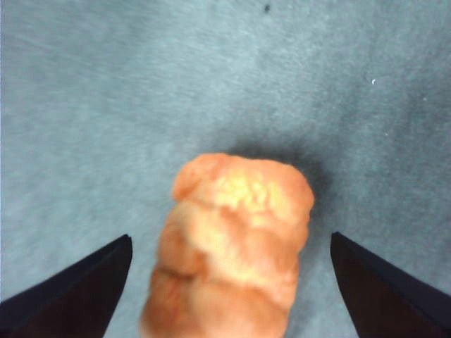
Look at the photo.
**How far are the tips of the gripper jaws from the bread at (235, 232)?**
2cm, roughly.

